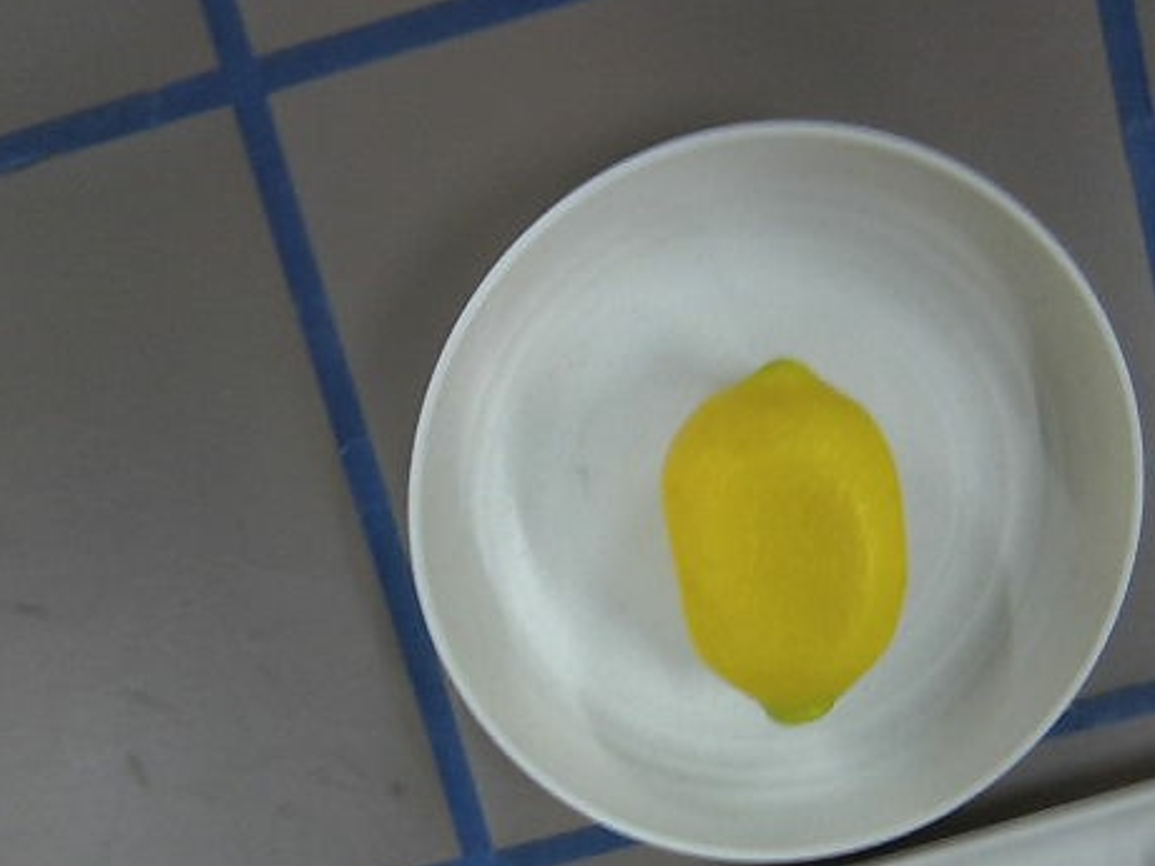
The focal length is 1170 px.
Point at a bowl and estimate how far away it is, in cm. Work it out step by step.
Position in the image: (834, 247)
Edge pixels: (775, 121), (775, 859)
Size in pixels = 859 - 121 = 738 px
Real size ≈ 20.2 cm
Depth = focal length · real size / size in pixels = 1170 · 20.2 / 738 = 32.0 cm
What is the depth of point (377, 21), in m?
0.32
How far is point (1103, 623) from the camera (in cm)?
31.7
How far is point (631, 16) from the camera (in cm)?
31.7
